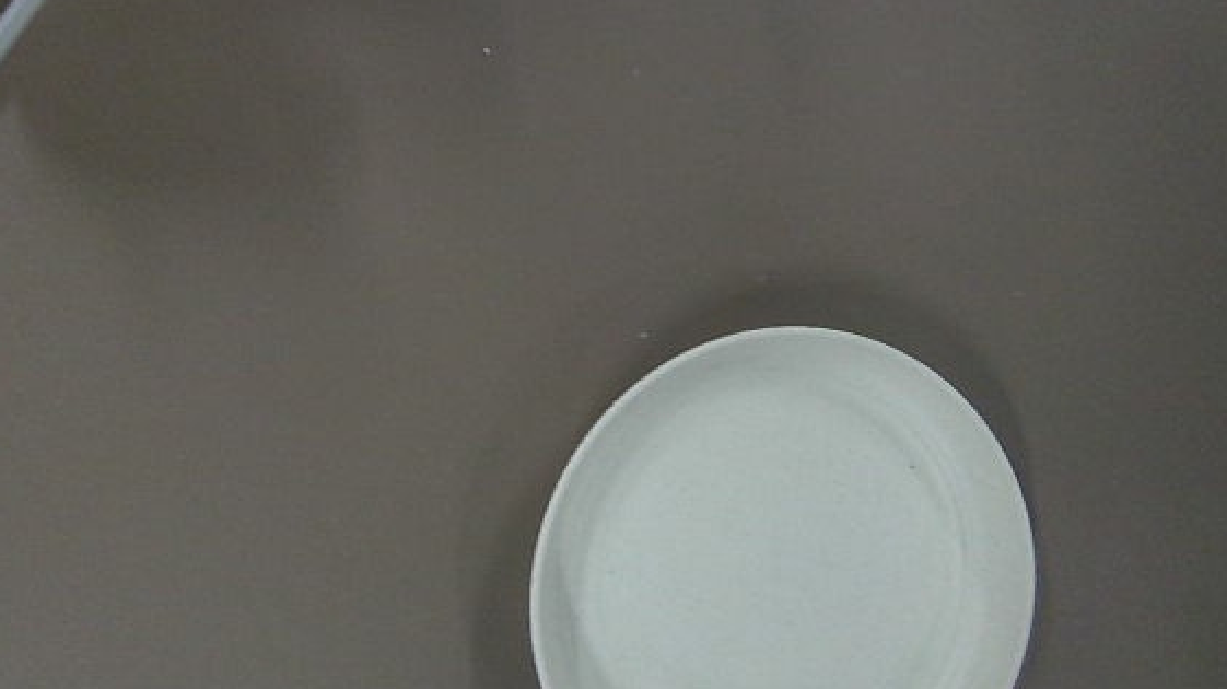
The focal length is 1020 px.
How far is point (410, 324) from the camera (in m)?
0.383
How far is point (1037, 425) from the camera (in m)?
0.434
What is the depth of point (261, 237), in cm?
37.4
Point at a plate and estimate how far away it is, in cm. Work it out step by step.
Location: (784, 591)
Edges: (534, 563), (1033, 563)
Size in the image = 1033 - 534 = 499 px
Real size ~ 20.0 cm
Distance from the camera = focal length * real size / size in the image = 1020 * 20.0 / 499 = 40.9 cm
